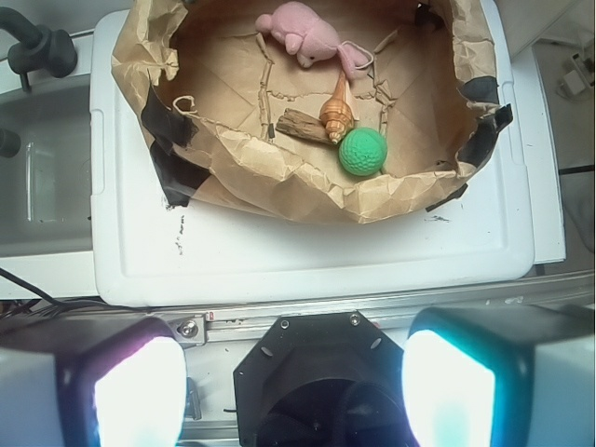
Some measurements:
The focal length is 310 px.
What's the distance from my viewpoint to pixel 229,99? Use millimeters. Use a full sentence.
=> Pixel 229,99 has a depth from the camera of 275 mm.
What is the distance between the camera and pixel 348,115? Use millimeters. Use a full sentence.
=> The z-distance from the camera to pixel 348,115 is 255 mm.
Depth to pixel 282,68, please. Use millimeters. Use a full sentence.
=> Looking through the camera, pixel 282,68 is about 276 mm away.
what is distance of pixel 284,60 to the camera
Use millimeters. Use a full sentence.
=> In camera coordinates, pixel 284,60 has a depth of 276 mm.
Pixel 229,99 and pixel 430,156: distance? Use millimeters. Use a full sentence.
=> Measured in 3D, the distance from pixel 229,99 to pixel 430,156 is 186 mm.
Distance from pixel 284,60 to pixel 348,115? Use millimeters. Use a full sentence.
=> The Euclidean distance from pixel 348,115 to pixel 284,60 measures 82 mm.
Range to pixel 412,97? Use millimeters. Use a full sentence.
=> Pixel 412,97 appears at a camera distance of 268 mm.
